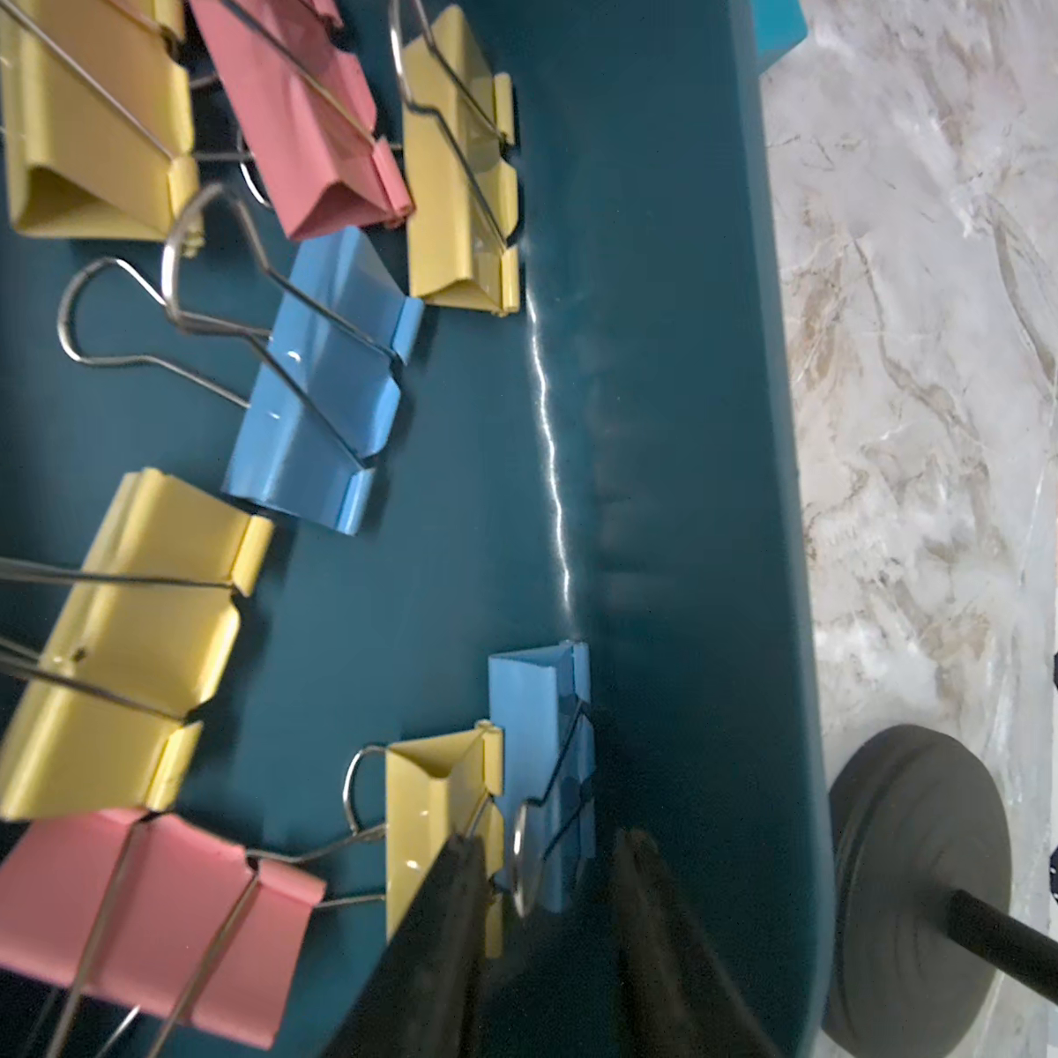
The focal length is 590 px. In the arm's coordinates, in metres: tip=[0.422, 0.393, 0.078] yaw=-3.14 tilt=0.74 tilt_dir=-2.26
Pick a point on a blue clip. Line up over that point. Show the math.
Blue clip: at (540, 722)
Going straight down, the gripper lands at: (471, 794)
Error right in the picture ~ 0.017 m
Error up in the picture ~ 0.012 m
Picture right, in the arm's axes = (cos(yaw), sin(yaw)) = (cos(-3.14), sin(-3.14)) = (-1.000, -0.002)
Picture up, in the arm's axes = (-sin(yaw), cos(yaw)) = (0.002, -1.000)
Move = error right * picture right + error up * picture up = 0.017 * (-1.000, -0.002) + 0.012 * (0.002, -1.000) = (-0.017, -0.012) m
Target = tip + move = (0.422, 0.393) + (-0.017, -0.012) = (0.405, 0.381) m
Length of the move = sqrt((-0.017)**2 + (-0.012)**2) = 0.021 m
Lined up before moving (within 0.02 m)? 0.021 >= 0.02, so no
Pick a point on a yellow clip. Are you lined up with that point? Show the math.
Yellow clip: at (441, 796)
Going straight down, the gripper lands at: (471, 794)
Error right in the picture ~ -0.009 m
Error up in the picture ~ 0.003 m
Picture right, in the arm's axes = (cos(yaw), sin(yaw)) = (cos(-3.14), sin(-3.14)) = (-1.000, -0.002)
Picture up, in the arm's axes = (-sin(yaw), cos(yaw)) = (0.002, -1.000)
Move = error right * picture right + error up * picture up = -0.009 * (-1.000, -0.002) + 0.003 * (0.002, -1.000) = (0.009, -0.003) m
Target = tip + move = (0.422, 0.393) + (0.009, -0.003) = (0.431, 0.390) m
Length of the move = sqrt(0.009**2 + (-0.003)**2) = 0.009 m
Lined up (within 0.02 m)? 0.009 < 0.02, so yes
